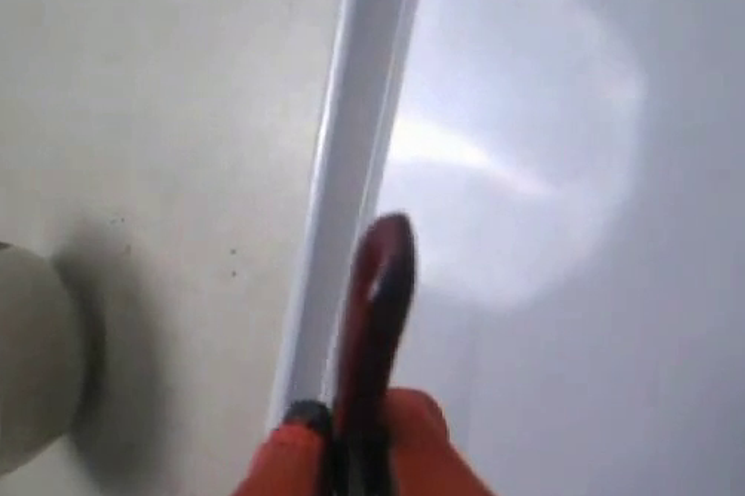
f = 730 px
Tell me the along-axis distance from the gripper's tips to the bowl at (31,324).
A: 0.270 m
B: 0.182 m
B
Which side would I find the bowl at (31,324) on relative to my fingers, left or right?
A: right
B: left
B
